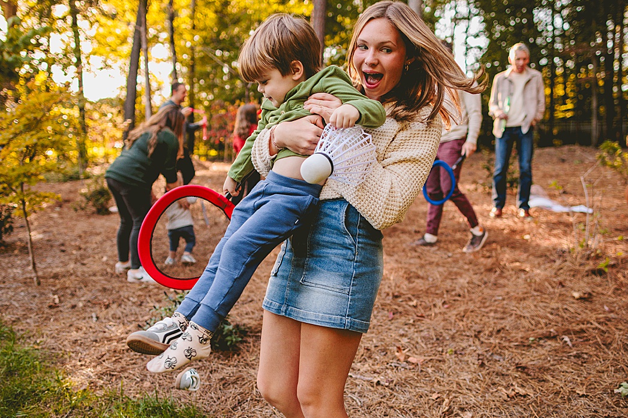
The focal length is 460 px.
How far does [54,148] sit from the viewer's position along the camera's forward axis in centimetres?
514

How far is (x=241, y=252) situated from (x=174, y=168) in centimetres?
378

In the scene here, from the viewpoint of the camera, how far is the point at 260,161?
174 centimetres

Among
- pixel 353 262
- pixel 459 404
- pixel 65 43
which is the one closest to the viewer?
pixel 353 262

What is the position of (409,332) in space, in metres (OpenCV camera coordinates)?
(0.82, 1.06, 3.96)

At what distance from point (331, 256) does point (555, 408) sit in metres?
2.29

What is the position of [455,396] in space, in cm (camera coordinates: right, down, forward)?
(94, 124, 305)

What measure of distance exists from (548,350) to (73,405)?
11.0 ft

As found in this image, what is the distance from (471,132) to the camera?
5.44m

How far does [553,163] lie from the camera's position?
1206cm

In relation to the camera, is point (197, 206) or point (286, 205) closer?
point (286, 205)

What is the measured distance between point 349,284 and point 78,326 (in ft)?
12.0

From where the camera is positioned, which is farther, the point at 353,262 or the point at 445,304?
the point at 445,304

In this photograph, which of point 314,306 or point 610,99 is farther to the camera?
point 610,99

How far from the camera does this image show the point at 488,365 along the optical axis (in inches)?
133

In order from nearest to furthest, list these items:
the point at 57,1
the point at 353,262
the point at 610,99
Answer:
the point at 353,262, the point at 57,1, the point at 610,99

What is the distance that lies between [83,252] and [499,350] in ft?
18.7

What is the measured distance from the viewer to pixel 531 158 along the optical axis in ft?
20.6

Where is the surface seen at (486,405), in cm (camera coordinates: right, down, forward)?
(111, 126, 293)

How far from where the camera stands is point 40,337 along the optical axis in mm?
4015

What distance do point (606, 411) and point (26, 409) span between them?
11.7 feet

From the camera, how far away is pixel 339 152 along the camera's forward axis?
1442 millimetres

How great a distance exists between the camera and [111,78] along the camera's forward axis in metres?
20.6
